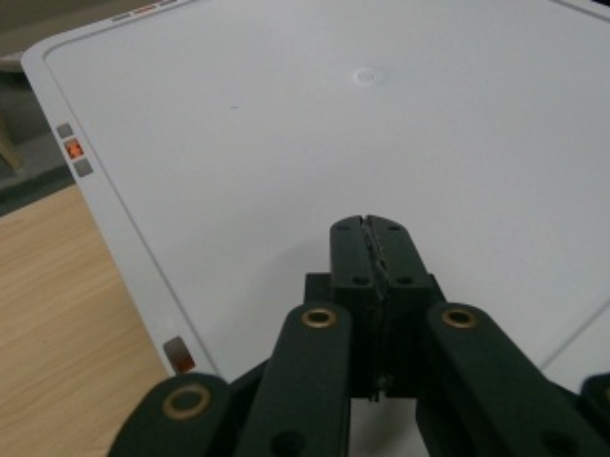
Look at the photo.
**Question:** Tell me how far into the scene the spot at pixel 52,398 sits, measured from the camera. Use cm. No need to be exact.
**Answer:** Roughly 27 cm.

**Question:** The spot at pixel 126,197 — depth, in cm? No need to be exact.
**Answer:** Roughly 14 cm.

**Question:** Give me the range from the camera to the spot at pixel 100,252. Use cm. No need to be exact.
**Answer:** Roughly 34 cm.

